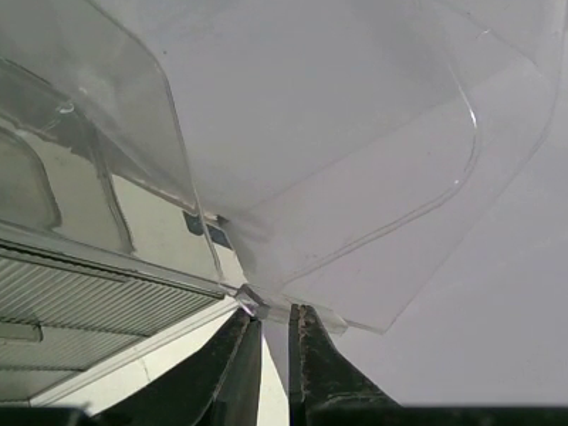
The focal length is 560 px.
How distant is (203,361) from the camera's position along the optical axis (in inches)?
3.93

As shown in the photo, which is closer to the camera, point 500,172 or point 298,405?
point 298,405

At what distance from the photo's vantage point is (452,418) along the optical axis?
0.108ft

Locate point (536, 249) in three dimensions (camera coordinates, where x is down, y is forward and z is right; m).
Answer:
(0.045, 0.679, 0.311)

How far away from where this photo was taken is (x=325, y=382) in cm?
8.9

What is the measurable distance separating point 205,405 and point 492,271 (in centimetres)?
67.4

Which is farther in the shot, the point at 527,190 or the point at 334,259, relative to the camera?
the point at 334,259

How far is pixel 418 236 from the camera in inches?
29.72

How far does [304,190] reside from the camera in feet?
2.687

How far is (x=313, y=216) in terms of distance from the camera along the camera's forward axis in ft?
2.685

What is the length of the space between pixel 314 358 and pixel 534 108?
2.377ft

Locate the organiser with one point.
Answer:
(320, 121)

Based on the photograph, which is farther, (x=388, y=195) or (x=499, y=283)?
(x=388, y=195)

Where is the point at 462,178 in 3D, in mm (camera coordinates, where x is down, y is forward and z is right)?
(-45, 732, 234)

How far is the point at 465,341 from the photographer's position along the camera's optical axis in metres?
0.683

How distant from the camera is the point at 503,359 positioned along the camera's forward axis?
659 mm

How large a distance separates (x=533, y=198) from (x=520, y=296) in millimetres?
126

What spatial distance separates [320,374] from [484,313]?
0.647 m
